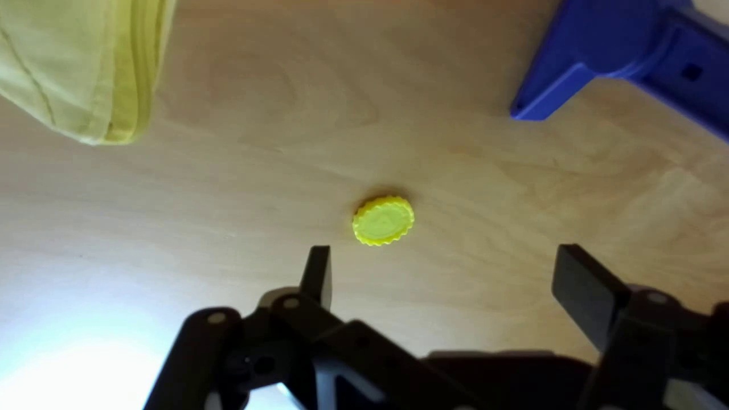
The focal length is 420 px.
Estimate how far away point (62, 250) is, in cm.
17.4
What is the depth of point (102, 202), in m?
0.163
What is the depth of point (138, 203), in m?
0.168
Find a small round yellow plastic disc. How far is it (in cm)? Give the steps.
Location: (384, 221)
Edges: (352, 225), (414, 215)
Size in the image = sqrt((414 - 352)^2 + (225 - 215)^2) = 63 px
Real size: about 3.2 cm
Distance from the camera = focal length * real size / size in the image = 420 * 3.2 / 63 = 21.3 cm
